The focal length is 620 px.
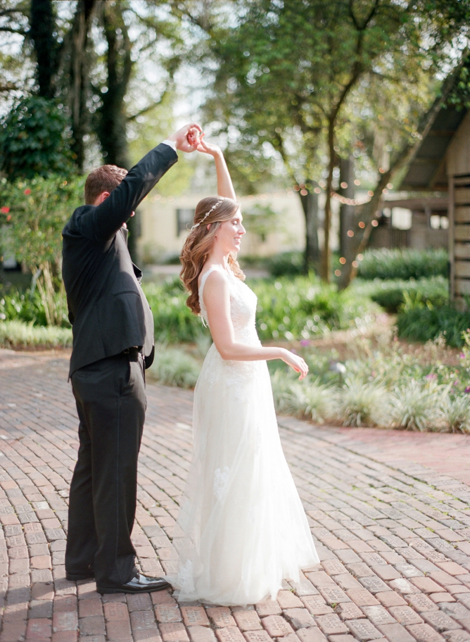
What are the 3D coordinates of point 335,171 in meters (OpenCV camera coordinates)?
(3.15, -4.70, 19.48)

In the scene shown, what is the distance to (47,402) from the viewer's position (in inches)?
262

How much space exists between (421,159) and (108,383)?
9491 mm

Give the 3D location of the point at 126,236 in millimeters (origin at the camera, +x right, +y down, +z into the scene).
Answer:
(-556, -433, 3160)

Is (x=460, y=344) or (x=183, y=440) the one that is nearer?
(x=183, y=440)

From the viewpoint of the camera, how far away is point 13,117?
11.8 metres

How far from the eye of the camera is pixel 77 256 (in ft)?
9.18

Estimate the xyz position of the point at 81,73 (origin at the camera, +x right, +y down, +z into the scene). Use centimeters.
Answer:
(-307, -496, 1240)

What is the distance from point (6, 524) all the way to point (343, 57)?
9613 mm

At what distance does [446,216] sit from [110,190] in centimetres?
2536

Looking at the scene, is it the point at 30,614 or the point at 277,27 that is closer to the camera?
the point at 30,614

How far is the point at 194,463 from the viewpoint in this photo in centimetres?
318

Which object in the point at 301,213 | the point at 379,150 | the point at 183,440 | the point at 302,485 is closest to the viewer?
the point at 302,485

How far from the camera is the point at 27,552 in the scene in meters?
3.46

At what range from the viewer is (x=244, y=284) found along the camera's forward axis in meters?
3.21

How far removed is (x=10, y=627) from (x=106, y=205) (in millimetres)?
1897

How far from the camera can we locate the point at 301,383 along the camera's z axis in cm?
715

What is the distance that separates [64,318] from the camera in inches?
424

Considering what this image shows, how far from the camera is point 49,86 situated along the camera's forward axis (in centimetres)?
1253

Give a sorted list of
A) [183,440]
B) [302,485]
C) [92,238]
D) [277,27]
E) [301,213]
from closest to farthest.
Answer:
1. [92,238]
2. [302,485]
3. [183,440]
4. [277,27]
5. [301,213]

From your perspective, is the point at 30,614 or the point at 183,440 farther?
the point at 183,440

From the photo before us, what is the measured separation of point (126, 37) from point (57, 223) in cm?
552

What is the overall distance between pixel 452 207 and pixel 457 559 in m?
8.41
